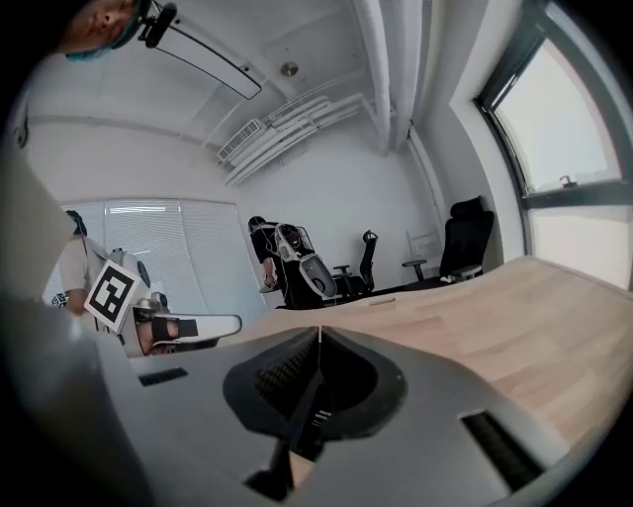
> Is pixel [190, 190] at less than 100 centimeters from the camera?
no
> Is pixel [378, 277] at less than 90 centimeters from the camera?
no
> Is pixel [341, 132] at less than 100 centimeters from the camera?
no
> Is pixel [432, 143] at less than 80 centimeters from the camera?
no
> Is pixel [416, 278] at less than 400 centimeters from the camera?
yes
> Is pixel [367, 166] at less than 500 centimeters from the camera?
yes
